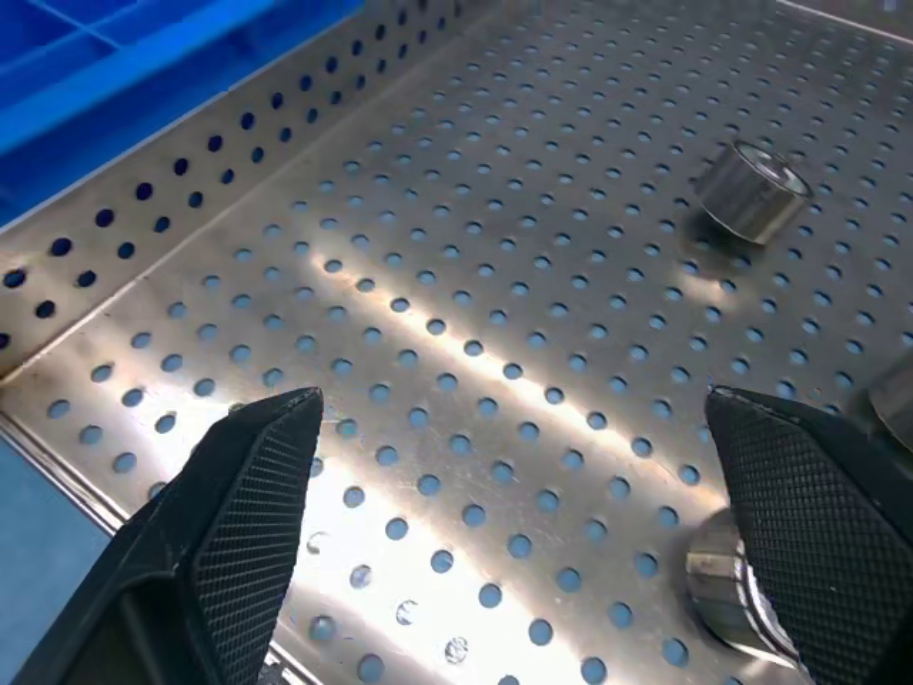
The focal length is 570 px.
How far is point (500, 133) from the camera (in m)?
0.27
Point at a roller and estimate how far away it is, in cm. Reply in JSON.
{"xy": [751, 190], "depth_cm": 21.2}
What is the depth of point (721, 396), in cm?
9.6
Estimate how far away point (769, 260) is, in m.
0.23
